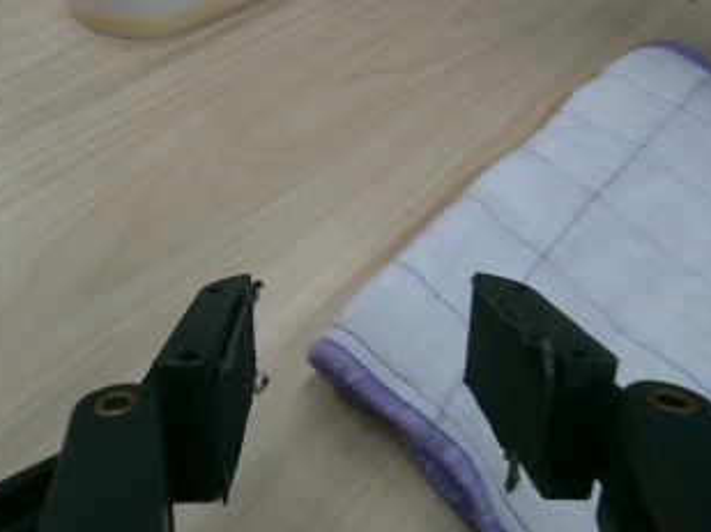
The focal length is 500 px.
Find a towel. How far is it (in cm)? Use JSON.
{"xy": [640, 213], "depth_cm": 20.7}
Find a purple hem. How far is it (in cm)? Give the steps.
Pixel: (447, 466)
Endpoints: (322, 342), (496, 519)
Span in the image = sqrt((496 - 322)^2 + (519 - 342)^2) = 248 px
True span: about 6.8 cm
Distance = focal length * true span / span in the image = 500 * 6.8 / 248 = 13.7 cm
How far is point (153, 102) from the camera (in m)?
0.215
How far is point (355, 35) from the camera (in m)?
0.262
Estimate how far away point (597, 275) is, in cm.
19.2
